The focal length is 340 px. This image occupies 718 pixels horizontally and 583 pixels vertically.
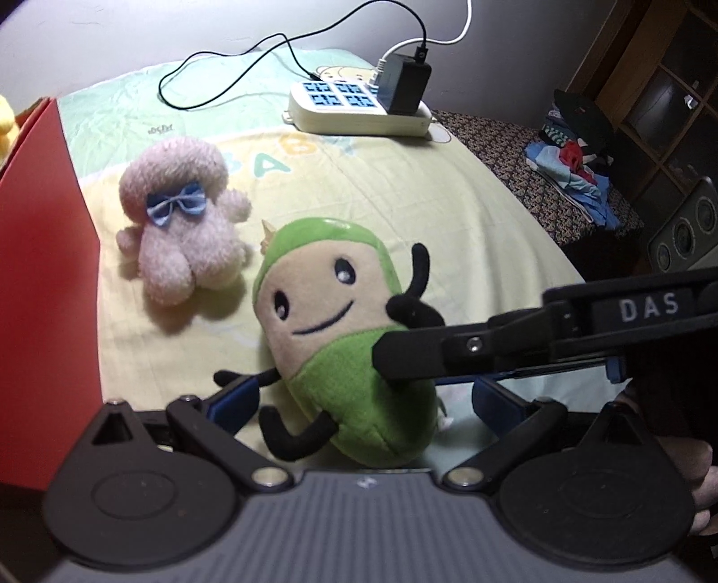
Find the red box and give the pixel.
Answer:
(41, 269)

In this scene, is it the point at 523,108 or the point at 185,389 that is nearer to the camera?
the point at 185,389

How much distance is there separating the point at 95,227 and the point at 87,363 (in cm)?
13.1

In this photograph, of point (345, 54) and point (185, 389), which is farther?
point (345, 54)

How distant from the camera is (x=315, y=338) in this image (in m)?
0.13

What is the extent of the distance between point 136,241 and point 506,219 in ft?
1.11

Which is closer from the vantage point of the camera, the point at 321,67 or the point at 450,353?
the point at 450,353

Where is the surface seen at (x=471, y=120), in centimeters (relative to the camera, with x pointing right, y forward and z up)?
(27.2, 77.9, 47.7)

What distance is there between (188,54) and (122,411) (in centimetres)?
60.0

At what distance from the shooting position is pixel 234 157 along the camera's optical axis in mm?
281

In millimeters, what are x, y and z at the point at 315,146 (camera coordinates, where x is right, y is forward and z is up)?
(-57, 317, 156)

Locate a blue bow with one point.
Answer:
(194,201)

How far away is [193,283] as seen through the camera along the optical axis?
0.18m

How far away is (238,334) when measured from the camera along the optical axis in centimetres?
19.2

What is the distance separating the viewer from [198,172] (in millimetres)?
182

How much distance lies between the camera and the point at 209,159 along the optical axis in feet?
0.61

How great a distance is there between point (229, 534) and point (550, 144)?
3.725ft

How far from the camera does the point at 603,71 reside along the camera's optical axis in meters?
0.80

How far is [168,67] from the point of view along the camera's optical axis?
37.4cm
